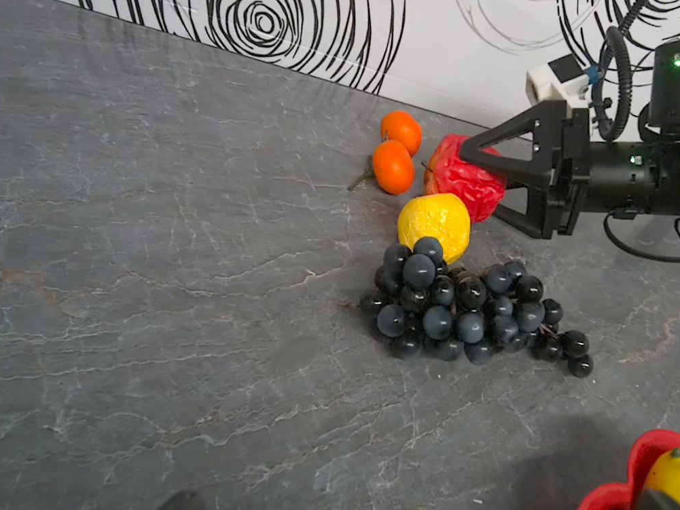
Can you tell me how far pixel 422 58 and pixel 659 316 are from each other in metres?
0.386

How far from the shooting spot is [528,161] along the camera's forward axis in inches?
12.98

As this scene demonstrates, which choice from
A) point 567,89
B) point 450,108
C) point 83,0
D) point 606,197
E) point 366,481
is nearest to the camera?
point 366,481

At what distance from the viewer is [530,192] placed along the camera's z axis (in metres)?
0.403

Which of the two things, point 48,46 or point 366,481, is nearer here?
point 366,481

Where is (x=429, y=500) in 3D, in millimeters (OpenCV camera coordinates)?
(49, 121, 237)

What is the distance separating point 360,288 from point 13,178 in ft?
0.690

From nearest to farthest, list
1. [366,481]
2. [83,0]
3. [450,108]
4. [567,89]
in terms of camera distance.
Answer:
[366,481], [567,89], [83,0], [450,108]

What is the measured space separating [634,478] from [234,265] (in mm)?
258

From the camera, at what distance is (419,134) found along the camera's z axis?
1.393 feet

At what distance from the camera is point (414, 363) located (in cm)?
29.1

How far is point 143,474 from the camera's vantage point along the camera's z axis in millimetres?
216

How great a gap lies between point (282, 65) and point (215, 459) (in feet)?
1.402

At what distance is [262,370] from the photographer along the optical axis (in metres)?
0.261

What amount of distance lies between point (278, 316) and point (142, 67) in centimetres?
25.5

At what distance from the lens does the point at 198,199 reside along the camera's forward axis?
33.3 cm

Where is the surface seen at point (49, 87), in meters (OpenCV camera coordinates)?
(-0.198, -0.111, 0.363)

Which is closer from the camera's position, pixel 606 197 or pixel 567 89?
pixel 606 197

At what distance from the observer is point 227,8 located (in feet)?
1.645

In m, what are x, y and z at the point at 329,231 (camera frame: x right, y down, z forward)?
(-0.004, -0.017, 0.350)

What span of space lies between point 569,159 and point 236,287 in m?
0.255

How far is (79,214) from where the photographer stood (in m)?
0.298

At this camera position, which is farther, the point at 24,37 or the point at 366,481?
the point at 24,37
